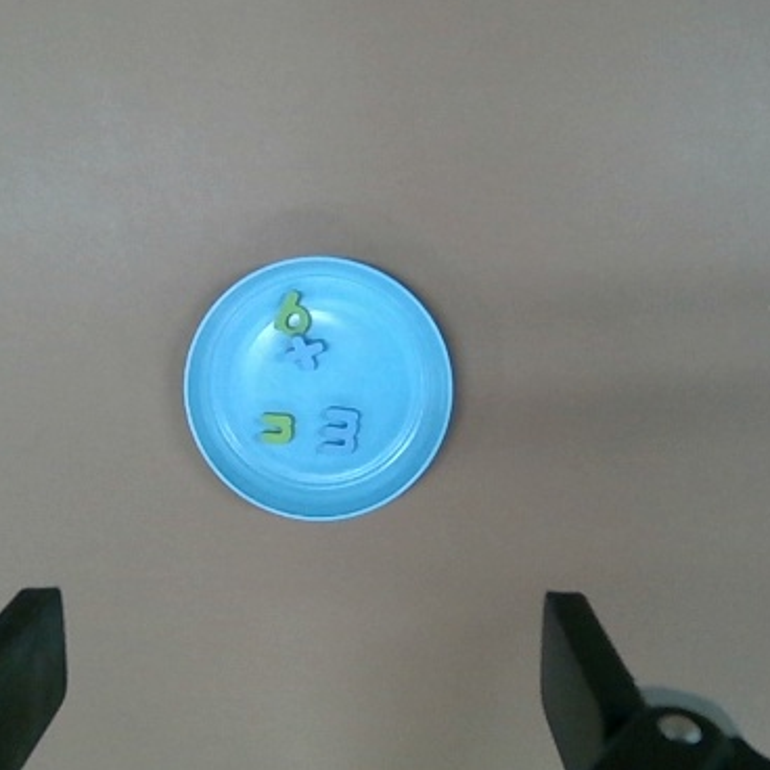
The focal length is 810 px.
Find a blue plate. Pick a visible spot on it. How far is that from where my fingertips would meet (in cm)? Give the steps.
Where the fingertips would meet: at (303, 637), depth ≈ 16.4 cm
Blue plate: at (316, 373), depth ≈ 62.2 cm
Ahead = object depth - fingertip depth = 62.2 - 16.4 = 45.8 cm
Right of the fingertips ≈ -1.8 cm
Down from the fingertips ≈ -3.0 cm
Straight-line distance = sqrt(ahead^2 + right^2 + down^2) = sqrt(45.8^2 + (-1.8)^2 + (-3.0)^2) = 45.9 cm
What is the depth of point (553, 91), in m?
0.60
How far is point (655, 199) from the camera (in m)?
0.61
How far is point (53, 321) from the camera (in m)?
0.62
